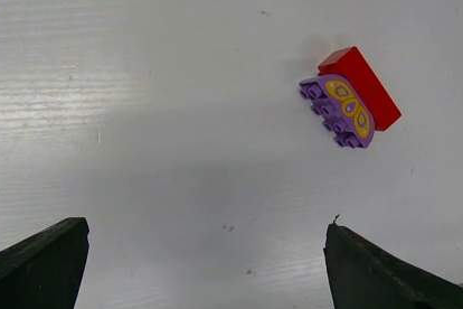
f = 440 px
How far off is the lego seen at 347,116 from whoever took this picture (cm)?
~31.2 cm

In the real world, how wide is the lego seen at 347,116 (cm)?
~3.3 cm

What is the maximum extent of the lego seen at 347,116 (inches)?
~2.5 in

